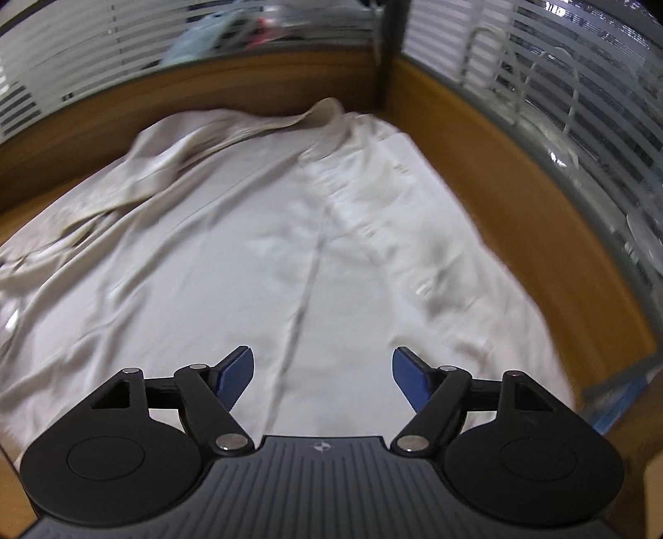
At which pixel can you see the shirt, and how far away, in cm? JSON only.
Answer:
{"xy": [290, 232], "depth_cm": 34.7}

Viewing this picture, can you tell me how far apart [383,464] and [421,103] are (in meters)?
0.503

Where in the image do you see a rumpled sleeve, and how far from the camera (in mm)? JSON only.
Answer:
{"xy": [137, 183], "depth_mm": 372}

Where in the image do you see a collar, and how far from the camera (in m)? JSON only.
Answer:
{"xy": [327, 112], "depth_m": 0.444}

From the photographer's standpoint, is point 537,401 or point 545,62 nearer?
point 537,401

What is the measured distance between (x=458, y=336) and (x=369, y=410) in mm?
114

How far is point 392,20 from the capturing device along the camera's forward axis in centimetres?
37.1

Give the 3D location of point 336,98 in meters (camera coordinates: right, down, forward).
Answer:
(0.025, -0.312, 0.477)

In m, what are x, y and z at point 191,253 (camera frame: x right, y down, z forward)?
(-0.147, -0.028, 0.327)

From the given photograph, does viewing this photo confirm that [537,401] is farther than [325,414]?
No

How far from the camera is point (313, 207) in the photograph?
1.206 feet

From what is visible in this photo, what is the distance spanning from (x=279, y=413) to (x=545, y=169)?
0.364m

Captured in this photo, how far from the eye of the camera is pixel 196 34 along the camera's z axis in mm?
371

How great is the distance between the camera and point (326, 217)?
1.175 feet

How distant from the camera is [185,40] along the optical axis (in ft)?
1.222

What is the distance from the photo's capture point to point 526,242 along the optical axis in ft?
0.998

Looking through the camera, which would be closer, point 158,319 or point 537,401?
point 537,401

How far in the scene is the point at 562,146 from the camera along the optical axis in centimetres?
22.9

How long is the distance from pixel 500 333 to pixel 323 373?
0.598 ft

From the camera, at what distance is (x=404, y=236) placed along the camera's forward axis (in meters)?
0.336
